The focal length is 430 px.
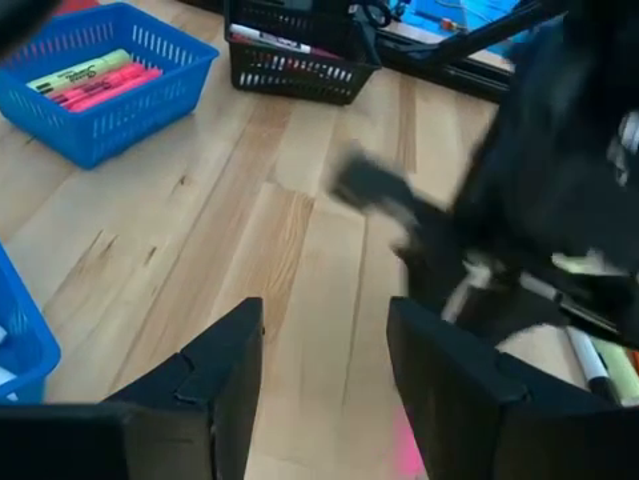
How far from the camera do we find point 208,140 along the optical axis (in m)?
0.364

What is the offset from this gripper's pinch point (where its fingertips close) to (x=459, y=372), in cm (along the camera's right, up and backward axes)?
(2.1, -0.2, 3.8)

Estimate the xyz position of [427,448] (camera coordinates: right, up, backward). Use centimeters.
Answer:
(2.1, -4.1, -8.5)

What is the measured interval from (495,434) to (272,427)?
0.179m

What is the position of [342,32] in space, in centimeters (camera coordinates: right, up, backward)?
(2.6, 23.9, -50.2)

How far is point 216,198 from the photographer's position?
0.321m

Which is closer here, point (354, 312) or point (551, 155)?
point (551, 155)

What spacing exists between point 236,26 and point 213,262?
12.03 inches

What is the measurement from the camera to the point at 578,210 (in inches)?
6.56

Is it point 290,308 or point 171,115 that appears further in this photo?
point 171,115

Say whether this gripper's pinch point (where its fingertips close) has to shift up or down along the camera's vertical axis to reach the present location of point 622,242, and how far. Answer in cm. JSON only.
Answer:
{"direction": "up", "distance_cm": 1.9}

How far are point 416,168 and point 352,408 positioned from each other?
254 millimetres

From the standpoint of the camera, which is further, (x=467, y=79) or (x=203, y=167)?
(x=467, y=79)

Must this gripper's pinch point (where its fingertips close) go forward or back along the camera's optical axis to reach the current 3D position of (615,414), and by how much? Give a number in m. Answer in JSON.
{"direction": "back", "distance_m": 0.066}

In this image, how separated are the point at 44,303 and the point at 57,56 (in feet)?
0.733

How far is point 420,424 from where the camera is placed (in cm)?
8.8

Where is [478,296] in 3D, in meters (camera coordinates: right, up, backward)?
(0.076, -0.027, -0.211)

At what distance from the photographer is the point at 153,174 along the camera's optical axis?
32.0cm

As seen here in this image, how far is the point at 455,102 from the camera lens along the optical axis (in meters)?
0.550

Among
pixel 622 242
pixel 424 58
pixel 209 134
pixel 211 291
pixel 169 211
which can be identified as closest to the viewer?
pixel 622 242

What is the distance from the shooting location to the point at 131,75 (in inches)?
14.53

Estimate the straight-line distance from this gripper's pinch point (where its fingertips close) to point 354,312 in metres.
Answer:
0.179

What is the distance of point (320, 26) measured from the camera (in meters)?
0.493

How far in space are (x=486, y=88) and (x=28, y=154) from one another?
520mm

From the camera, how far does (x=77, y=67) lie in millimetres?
345

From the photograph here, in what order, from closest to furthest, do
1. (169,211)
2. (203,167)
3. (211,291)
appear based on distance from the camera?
1. (211,291)
2. (169,211)
3. (203,167)

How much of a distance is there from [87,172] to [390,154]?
10.69 inches
